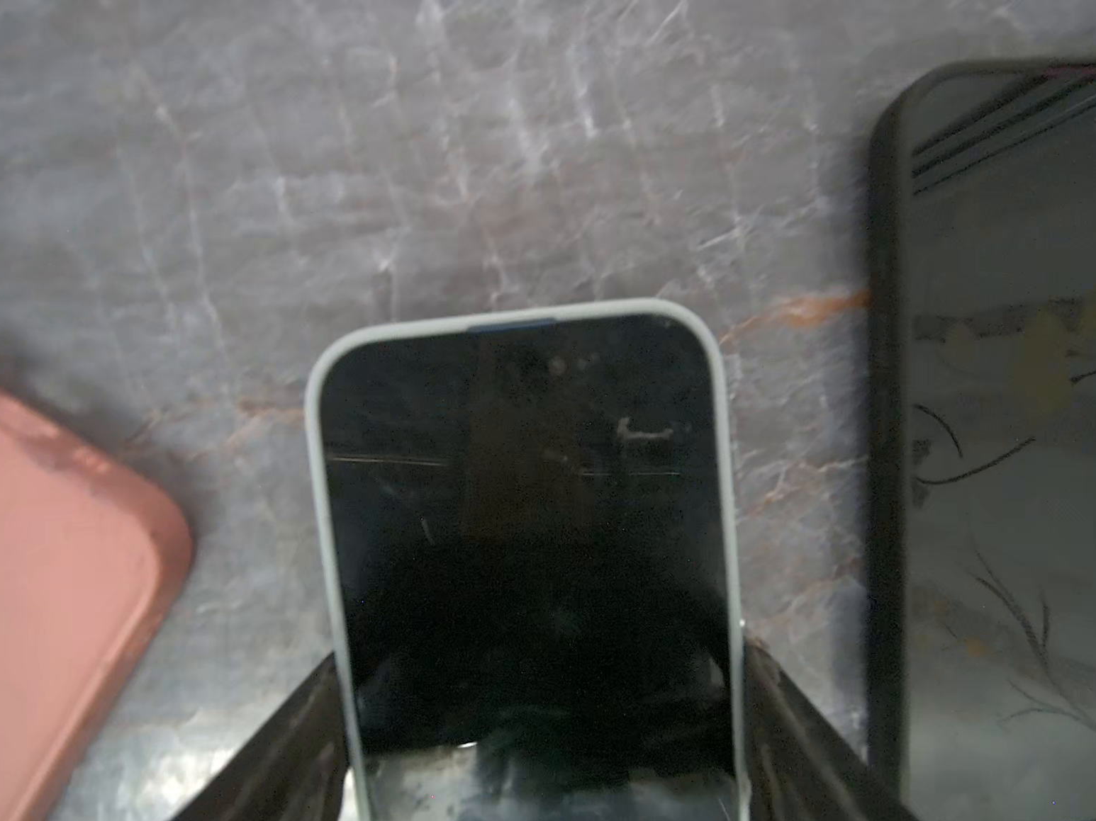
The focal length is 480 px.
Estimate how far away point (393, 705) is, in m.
0.085
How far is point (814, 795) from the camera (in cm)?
6.7
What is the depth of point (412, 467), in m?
0.085
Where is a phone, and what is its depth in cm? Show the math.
Position in the image: (523, 491)
Opposite edges: (329, 598), (737, 570)
Size in pixels = sqrt((737 - 329)**2 + (598 - 570)**2) = 409 px
Actual size ~ 7.3 cm
Depth = focal length * actual size / size in pixels = 480 * 7.3 / 409 = 8.6 cm
